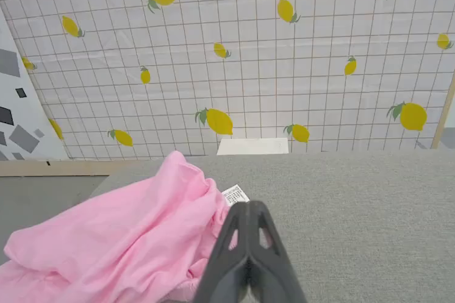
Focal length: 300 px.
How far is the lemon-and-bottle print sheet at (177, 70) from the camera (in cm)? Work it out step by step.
Physical size ≈ 124.5 cm
Edge pixels: (27, 70), (454, 70)
Size in pixels = 454 − 27 = 427 px
Depth = focal length × physical size / size in pixels = 300 × 124.5 / 427 = 87.5 cm
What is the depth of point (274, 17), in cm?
76.6
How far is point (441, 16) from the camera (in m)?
0.726
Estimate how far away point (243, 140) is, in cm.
98.2
